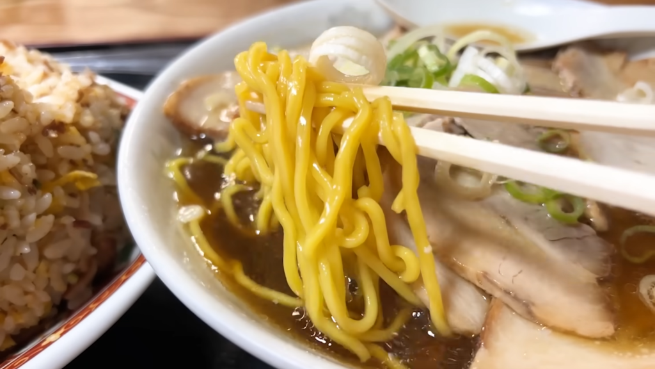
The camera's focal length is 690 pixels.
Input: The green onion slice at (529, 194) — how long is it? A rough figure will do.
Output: I make the green onion slice at (529, 194) about 16 millimeters.
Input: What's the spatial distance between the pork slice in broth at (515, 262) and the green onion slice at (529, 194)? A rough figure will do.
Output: They're about 26 millimeters apart.
